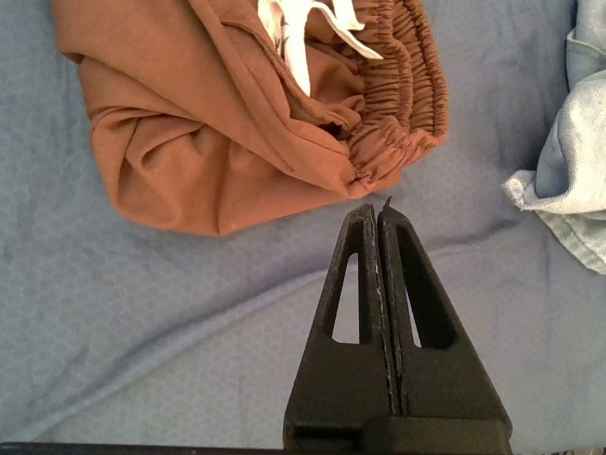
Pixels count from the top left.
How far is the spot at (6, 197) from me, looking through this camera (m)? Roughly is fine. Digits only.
0.25
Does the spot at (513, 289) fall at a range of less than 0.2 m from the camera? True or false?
False.
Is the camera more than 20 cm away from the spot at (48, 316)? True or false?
True.
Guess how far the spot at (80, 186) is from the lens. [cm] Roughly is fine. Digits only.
26
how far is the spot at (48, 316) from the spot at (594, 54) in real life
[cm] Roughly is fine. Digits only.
43
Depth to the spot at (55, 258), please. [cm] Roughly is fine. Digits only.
25
